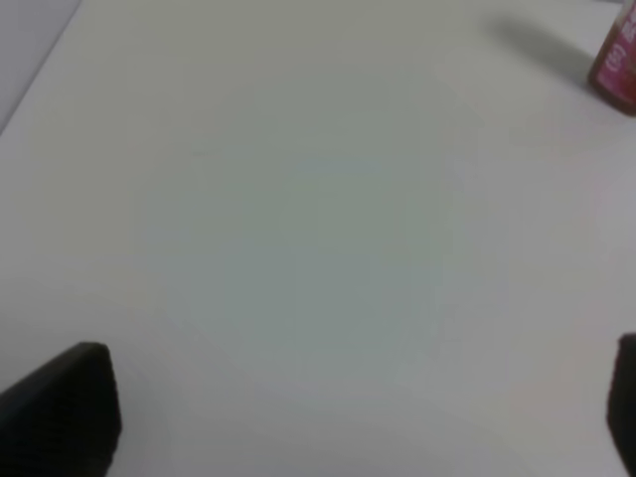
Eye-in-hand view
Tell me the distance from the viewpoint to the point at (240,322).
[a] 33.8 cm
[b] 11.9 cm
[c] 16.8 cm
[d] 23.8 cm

[a] 33.8 cm

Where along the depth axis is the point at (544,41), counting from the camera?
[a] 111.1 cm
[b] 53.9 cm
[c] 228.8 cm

[b] 53.9 cm

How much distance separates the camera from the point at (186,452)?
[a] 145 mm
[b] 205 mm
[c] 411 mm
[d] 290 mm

[d] 290 mm

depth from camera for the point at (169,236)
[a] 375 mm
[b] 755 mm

[a] 375 mm

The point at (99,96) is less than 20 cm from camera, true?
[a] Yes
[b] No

[b] No

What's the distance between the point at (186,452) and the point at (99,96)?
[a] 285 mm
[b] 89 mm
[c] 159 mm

[a] 285 mm

